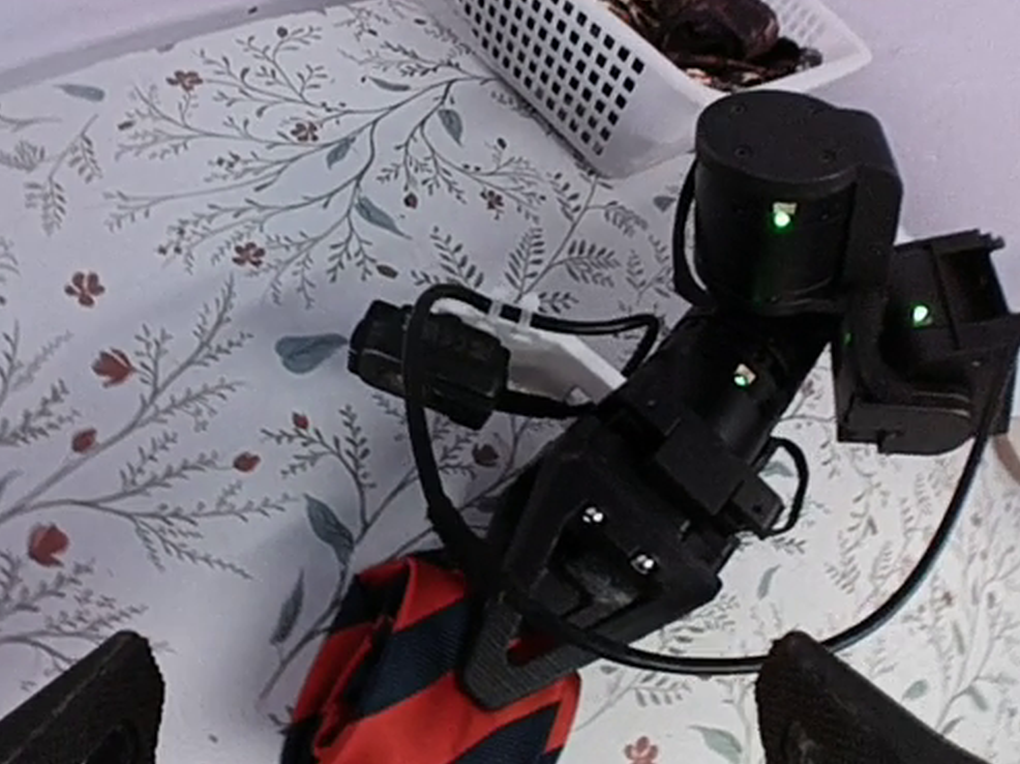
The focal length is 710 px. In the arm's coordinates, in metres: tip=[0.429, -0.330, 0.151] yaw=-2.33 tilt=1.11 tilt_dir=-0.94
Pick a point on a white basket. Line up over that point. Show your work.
White basket: pixel (603, 85)
Where the gripper would land: (325, 722)
Gap right in the image ≈ 0.111 m
Gap up in the image ≈ 0.308 m
Image right, in the arm's axes = (cos(yaw), sin(yaw)) = (cos(-2.33), sin(-2.33)) = (-0.688, -0.725)
Image up, in the arm's axes = (-sin(yaw), cos(yaw)) = (0.725, -0.688)
Move = gap right × image right + gap up × image up = 0.111 × (-0.688, -0.725) + 0.308 × (0.725, -0.688) = (0.147, -0.292) m
Goal = tip + move = (0.429, -0.330) + (0.147, -0.292) = (0.576, -0.622) m
Length of the move = √(0.147² + (-0.292)²) = 0.327 m
Lined up before the move (within 0.02 m)? 0.327 ≥ 0.02, so no
